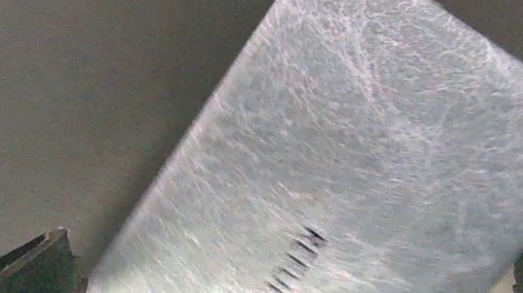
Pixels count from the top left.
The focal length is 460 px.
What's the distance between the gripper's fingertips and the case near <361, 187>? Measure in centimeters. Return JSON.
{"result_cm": 2.1}
